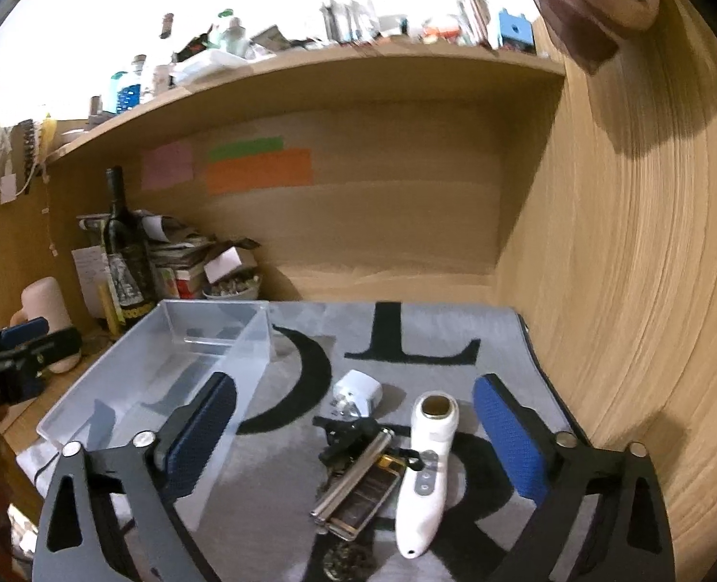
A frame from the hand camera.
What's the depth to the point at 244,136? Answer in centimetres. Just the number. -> 44.1
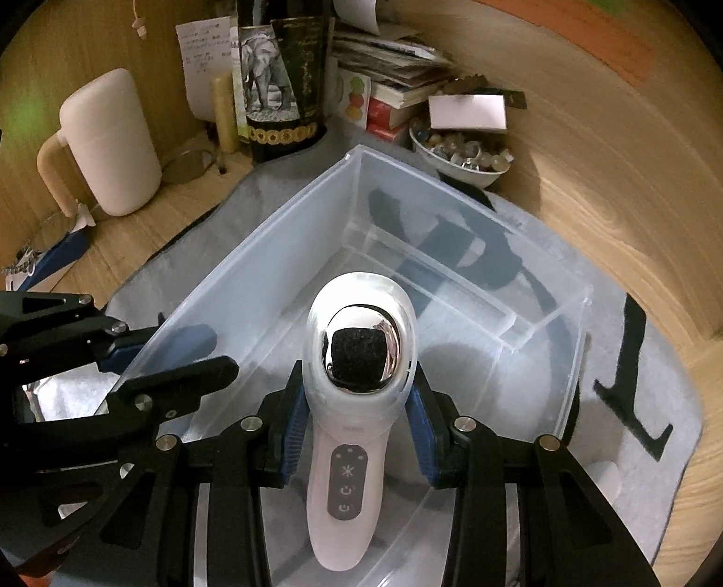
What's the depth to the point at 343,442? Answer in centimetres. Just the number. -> 11.5
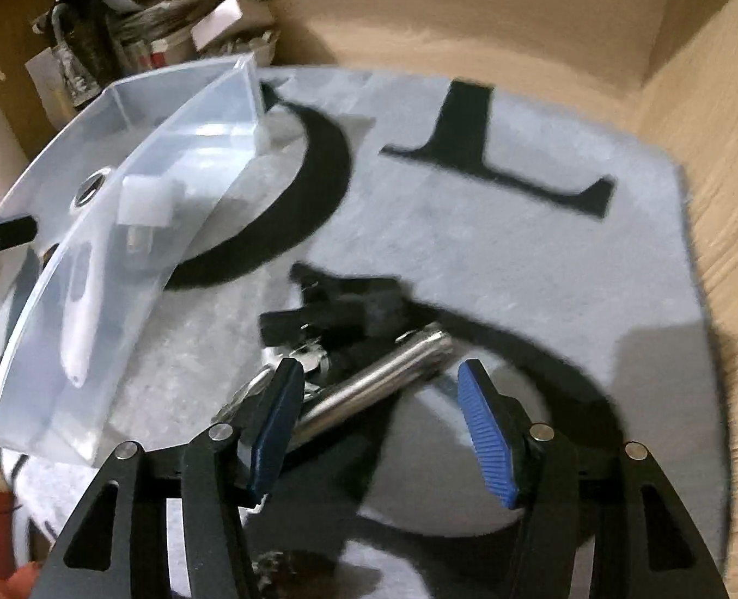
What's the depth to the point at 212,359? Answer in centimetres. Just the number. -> 14.4
